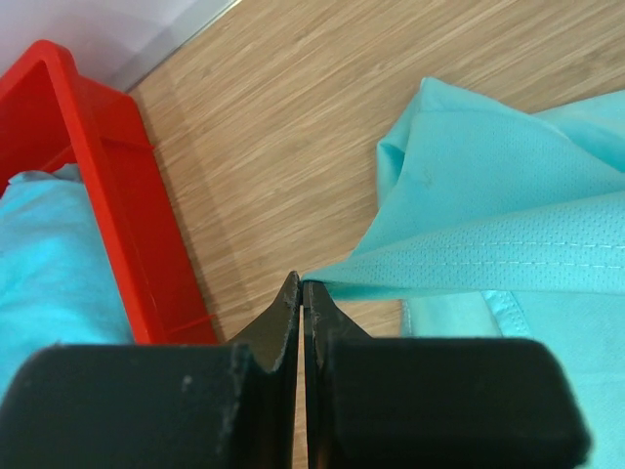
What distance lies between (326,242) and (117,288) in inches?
5.80

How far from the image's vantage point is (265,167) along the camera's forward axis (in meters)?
0.280

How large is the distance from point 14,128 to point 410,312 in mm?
344

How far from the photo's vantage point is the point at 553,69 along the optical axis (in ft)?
0.666

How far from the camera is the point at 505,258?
128mm

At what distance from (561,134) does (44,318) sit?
325 millimetres

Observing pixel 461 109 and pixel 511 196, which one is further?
pixel 461 109

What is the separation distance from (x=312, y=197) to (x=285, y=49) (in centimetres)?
10.7

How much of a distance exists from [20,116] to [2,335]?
0.170 m

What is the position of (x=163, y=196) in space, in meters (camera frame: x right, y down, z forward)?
(-0.122, -0.032, 0.312)

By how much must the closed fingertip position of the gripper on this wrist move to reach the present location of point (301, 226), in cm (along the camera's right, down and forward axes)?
(-0.5, -2.6, 12.1)

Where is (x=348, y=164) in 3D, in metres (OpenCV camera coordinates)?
(0.023, -0.048, 0.254)

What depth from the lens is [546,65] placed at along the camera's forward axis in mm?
204

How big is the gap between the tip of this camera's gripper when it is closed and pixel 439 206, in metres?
0.083

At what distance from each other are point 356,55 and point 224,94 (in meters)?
0.107

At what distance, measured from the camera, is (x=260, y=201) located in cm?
28.3

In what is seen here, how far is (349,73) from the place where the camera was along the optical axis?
0.250 meters

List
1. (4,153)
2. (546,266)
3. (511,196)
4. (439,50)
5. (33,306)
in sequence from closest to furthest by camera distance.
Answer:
(546,266), (511,196), (439,50), (33,306), (4,153)

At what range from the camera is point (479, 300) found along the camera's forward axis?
21.6 cm

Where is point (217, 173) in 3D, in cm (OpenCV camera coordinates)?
(-7.5, -4.9, 29.8)

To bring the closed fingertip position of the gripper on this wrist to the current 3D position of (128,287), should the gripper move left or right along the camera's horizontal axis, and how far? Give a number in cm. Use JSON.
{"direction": "left", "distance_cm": 11.0}

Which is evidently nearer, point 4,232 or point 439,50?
point 439,50

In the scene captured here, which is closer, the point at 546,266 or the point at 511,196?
the point at 546,266

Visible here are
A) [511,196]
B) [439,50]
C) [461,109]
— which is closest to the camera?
[511,196]

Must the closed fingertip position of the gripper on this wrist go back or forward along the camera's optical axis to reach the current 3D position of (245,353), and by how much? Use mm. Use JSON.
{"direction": "back", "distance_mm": 114}

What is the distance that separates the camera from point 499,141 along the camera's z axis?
0.623 ft

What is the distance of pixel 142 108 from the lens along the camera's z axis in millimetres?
327
